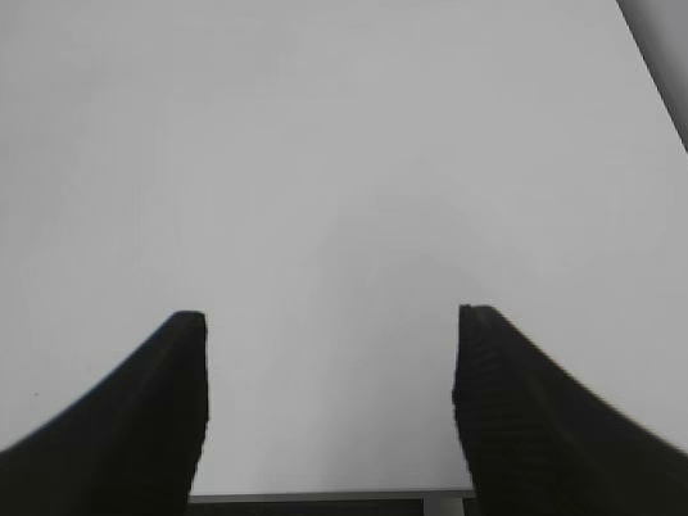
Operator: Which one is more distant from the lens: the surface at (429, 357) or the surface at (175, 136)?
(1) the surface at (175, 136)
(2) the surface at (429, 357)
Robot: 1
Operator: How far off is the surface at (272, 177) from whoever took this picture?
(1) 76.6 cm
(2) 45.8 cm
Robot: 2
Operator: How far does the camera sit from the surface at (85, 419)?
(1) 8.2 cm
(2) 3.8 cm
(3) 17.8 cm
(4) 1.8 cm
Robot: 1
Operator: The surface at (272, 177) is how far from the surface at (429, 357)?
(1) 17.4 cm
(2) 38.1 cm
Robot: 1
Operator: Could you estimate how far the surface at (91, 21) is from the camera?
(1) 55.3 cm
(2) 35.0 cm
Robot: 1
Operator: When you look at this picture and think about how far things are from the camera, which would you say is nearer, the surface at (215, 77) or the surface at (146, 290)?
(1) the surface at (146, 290)
(2) the surface at (215, 77)
Robot: 1
